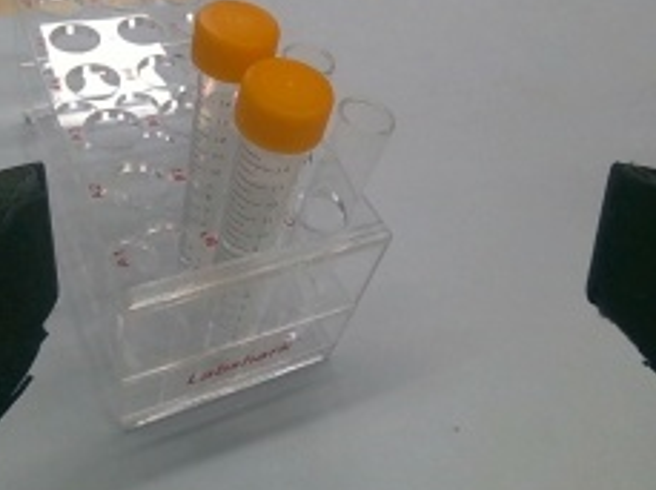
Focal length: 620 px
object width the orange cap at (x=285, y=98): 0.8 inches.
the orange cap at (x=285, y=98) range from camera: 5.2 inches.
